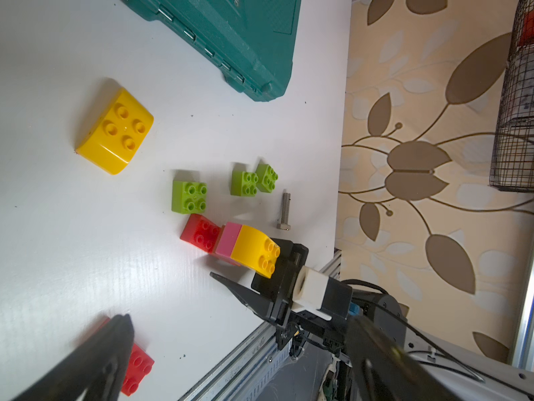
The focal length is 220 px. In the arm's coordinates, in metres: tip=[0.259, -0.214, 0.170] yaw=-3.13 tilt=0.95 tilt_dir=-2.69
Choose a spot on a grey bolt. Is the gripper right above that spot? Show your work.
Grey bolt: pixel (284, 210)
Spot straight below the gripper: (99, 251)
Offset right in the picture: about 0.299 m
Offset up in the picture: about -0.001 m
Picture right, in the arm's axes = (cos(yaw), sin(yaw)) = (cos(-3.13), sin(-3.13)) = (-1.000, -0.012)
Picture up, in the arm's axes = (-sin(yaw), cos(yaw)) = (0.012, -1.000)
Move = offset right * picture right + offset up * picture up = 0.299 * (-1.000, -0.012) + (-0.001) * (0.012, -1.000) = (-0.299, -0.003) m
Goal = tip + move = (0.259, -0.214) + (-0.299, -0.003) = (-0.040, -0.217) m
Length of the move = sqrt((-0.299)^2 + (-0.003)^2) = 0.299 m
Lined up (within 0.02 m)? 0.299 >= 0.02, so no
